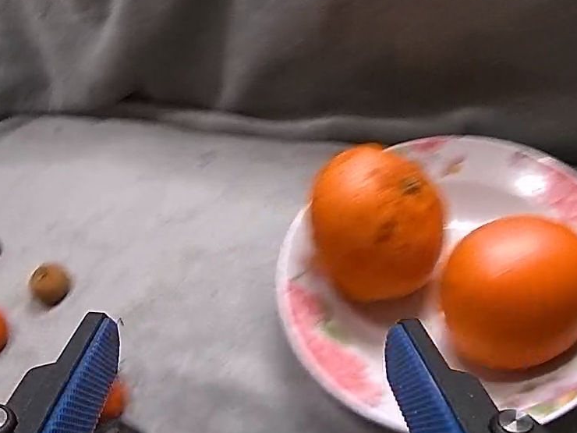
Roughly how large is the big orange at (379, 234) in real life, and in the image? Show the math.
Physical size ~ 7.1 cm
Endpoints: (367, 145), (389, 299)
Size in pixels = sqrt((389 - 367)**2 + (299 - 145)**2) = 156 px
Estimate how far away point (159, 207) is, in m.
0.33
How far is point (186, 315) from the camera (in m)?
0.26
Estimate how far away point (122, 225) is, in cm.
32.9
